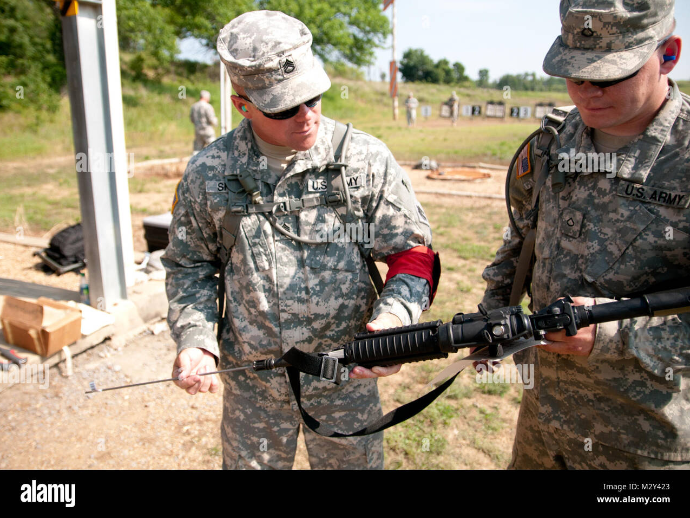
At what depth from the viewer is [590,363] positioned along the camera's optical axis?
1.81 metres

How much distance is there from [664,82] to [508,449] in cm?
241

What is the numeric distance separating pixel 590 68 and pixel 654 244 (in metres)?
0.60

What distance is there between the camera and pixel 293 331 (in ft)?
6.85

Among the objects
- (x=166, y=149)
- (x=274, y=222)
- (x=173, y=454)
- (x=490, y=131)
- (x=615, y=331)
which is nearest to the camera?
(x=615, y=331)

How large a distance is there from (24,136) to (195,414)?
1830 cm

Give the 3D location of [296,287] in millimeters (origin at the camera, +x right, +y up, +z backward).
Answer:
(-193, -112, -2049)

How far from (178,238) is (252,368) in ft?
2.06

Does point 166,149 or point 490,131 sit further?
point 490,131

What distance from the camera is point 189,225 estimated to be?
2.12m

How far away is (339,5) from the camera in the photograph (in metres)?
34.6

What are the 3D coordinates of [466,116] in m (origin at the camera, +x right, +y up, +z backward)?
(7.75, 9.06, -32.97)

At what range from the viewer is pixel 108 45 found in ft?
16.1

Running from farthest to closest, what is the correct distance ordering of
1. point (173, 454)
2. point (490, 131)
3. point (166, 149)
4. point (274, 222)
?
1. point (490, 131)
2. point (166, 149)
3. point (173, 454)
4. point (274, 222)

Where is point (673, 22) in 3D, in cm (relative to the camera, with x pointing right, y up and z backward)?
(103, 74, -163)

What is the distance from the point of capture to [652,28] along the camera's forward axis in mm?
1575

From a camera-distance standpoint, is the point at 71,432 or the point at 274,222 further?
the point at 71,432

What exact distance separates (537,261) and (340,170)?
2.78ft

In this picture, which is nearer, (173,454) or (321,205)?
(321,205)

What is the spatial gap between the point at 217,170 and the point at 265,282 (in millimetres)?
484

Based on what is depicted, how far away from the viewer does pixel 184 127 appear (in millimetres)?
22314

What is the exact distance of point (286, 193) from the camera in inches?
80.6

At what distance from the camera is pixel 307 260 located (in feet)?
6.71
